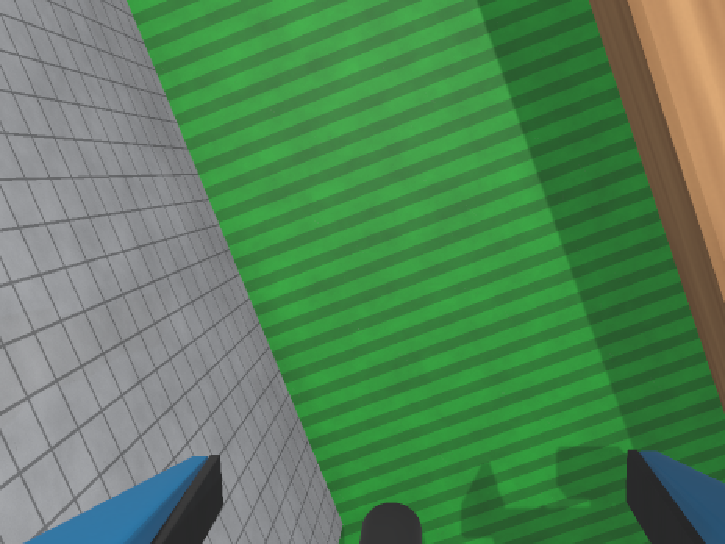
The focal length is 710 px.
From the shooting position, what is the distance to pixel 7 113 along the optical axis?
588 millimetres

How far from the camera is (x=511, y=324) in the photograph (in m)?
1.00

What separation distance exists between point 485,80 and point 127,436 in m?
0.65

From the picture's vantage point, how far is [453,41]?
0.95 metres

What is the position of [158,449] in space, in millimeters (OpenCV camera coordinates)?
(-174, 152, 623)

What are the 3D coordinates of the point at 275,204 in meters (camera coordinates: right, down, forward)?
(-0.121, -0.095, 1.008)

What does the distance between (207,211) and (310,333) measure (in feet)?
0.73

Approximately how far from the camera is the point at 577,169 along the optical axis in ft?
3.17

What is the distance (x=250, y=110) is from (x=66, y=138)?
35.7cm

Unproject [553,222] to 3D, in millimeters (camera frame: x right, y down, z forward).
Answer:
(267, -69, 979)

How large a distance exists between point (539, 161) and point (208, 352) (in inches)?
19.93

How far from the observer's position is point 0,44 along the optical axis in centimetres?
61.8

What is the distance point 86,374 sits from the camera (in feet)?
1.84

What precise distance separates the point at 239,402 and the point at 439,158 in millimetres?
419

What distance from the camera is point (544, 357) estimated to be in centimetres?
100.7

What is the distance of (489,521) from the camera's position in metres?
1.05

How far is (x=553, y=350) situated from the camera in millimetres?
1005
